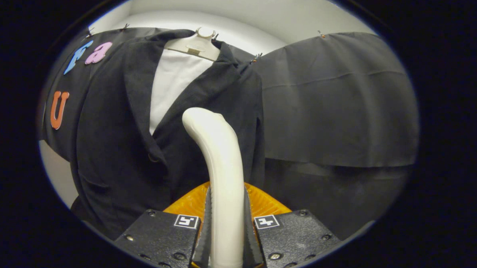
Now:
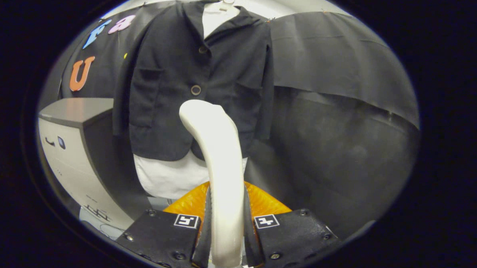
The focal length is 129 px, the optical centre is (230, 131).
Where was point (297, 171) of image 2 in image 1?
hidden
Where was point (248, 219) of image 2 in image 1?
on the gripper
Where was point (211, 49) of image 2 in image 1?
hidden
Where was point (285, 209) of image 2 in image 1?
on the gripper
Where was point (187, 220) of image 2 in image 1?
on the gripper
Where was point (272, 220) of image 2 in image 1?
on the gripper
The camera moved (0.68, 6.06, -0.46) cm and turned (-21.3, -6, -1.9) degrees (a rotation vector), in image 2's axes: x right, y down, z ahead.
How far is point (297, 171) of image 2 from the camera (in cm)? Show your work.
In image 1: hidden, so can't triangulate
Estimated depth ≈ 43.9 cm
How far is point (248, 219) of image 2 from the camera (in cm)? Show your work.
In image 1: it moves with the camera, so can't triangulate
Estimated depth ≈ 6.7 cm
